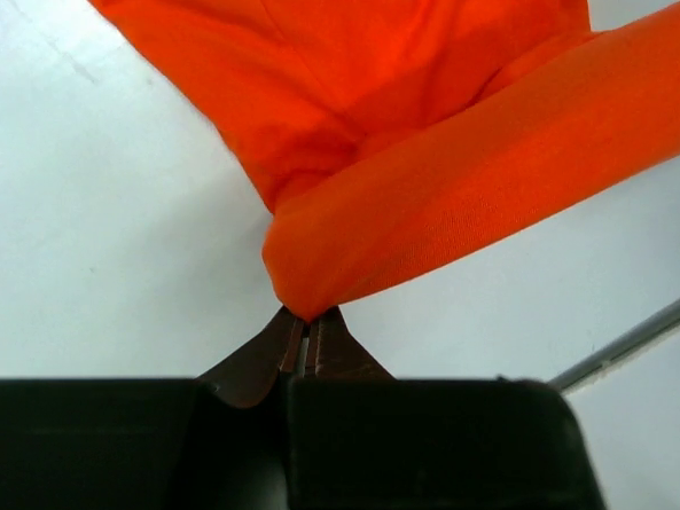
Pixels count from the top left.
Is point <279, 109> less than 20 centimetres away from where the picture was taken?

No

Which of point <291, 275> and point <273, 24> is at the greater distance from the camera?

point <273, 24>

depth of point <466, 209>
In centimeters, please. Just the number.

12.9

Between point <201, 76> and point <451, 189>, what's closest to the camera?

point <451, 189>

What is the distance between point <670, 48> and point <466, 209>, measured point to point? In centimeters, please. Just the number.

8.0

